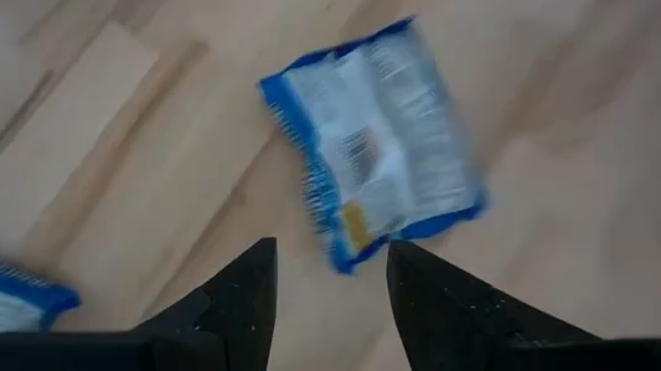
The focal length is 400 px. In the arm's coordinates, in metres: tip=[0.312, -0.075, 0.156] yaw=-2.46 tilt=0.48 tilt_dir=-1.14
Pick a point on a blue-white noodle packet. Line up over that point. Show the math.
Blue-white noodle packet: at (359, 101)
Where the gripper would land: (284, 244)
Gap right in the image ≈ 0.042 m
Gap up in the image ≈ 0.086 m
Image right, in the arm's axes = (cos(yaw), sin(yaw)) = (cos(-2.46), sin(-2.46)) = (-0.777, -0.630)
Image up, in the arm's axes = (-sin(yaw), cos(yaw)) = (0.630, -0.777)
Move = gap right × image right + gap up × image up = 0.042 × (-0.777, -0.630) + 0.086 × (0.630, -0.777) = (0.022, -0.093) m
Goal = tip + move = (0.312, -0.075) + (0.022, -0.093) = (0.334, -0.168) m
Distance to move = √(0.022² + (-0.093)²) = 0.096 m
Lined up before moving (within 0.02 m)? 0.096 ≥ 0.02, so no
